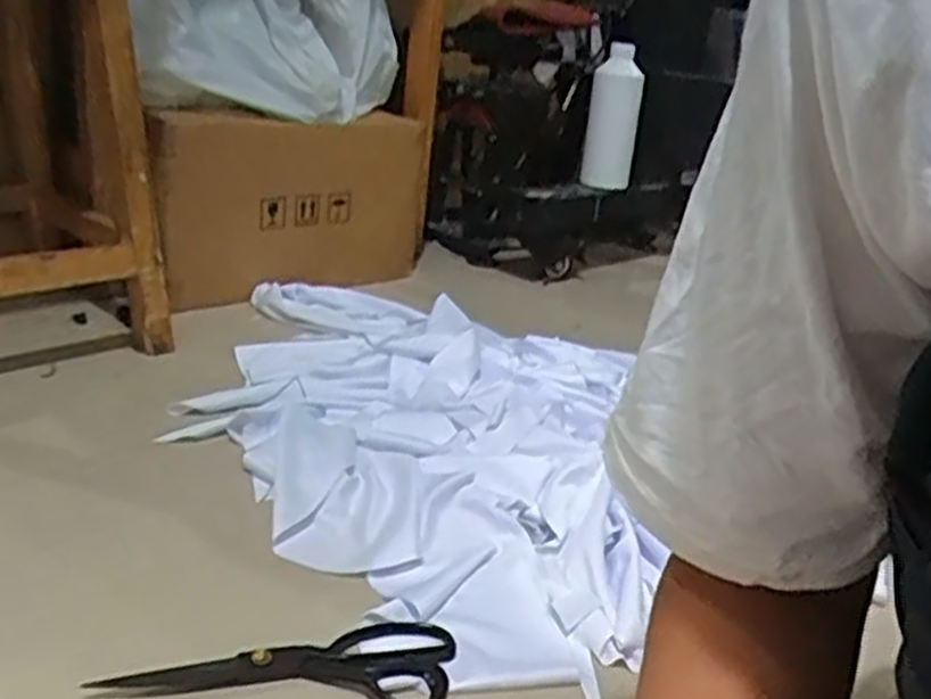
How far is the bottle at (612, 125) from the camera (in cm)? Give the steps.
Edges: (624, 42), (602, 190)
Real span ~ 25.4 cm
Span in the image = sqrt((624 - 602)**2 + (190 - 42)**2) = 150 px
Focal length ~ 890 px
Depth = focal length * real span / span in the image = 890 * 25.4 / 150 = 150.7 cm
